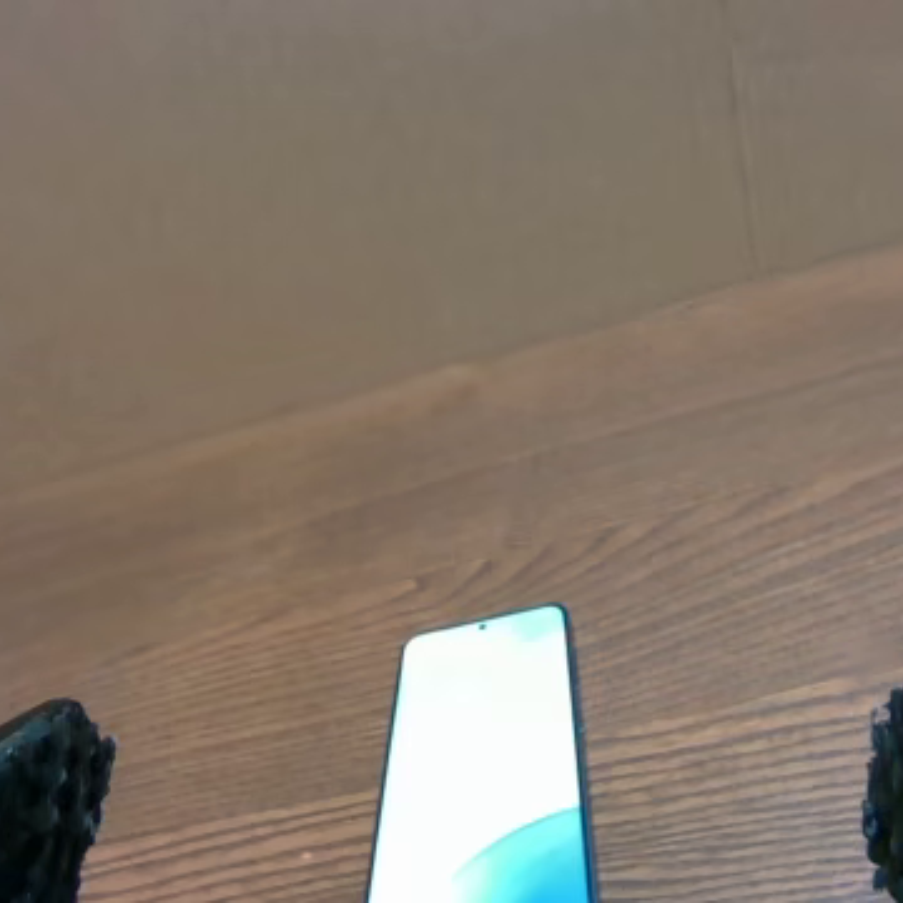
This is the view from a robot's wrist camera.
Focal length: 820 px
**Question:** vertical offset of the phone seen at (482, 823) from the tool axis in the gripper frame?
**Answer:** It's 16 cm down in the gripper's frame.

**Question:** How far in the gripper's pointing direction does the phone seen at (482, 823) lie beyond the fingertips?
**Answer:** Roughly 12 cm ahead of the tips.

